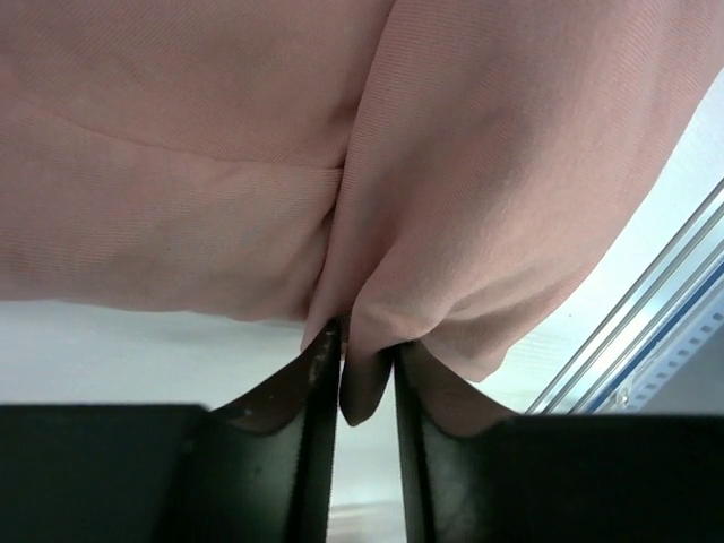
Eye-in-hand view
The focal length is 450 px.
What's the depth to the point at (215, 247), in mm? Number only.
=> 128
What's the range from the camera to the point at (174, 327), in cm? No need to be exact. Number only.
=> 15
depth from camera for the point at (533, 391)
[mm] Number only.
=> 269
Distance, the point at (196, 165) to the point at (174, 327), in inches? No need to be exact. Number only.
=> 2
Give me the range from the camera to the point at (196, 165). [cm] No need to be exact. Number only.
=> 12
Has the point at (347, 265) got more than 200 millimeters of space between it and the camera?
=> Nope
